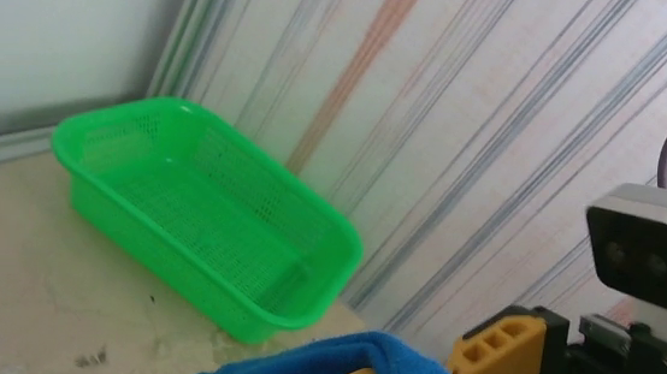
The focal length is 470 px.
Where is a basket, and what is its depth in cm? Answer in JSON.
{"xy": [206, 220], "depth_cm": 69.1}
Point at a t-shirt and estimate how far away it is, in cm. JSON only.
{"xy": [403, 367], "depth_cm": 8.1}
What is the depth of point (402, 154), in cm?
70.2
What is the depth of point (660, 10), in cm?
53.9
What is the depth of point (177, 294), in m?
0.57
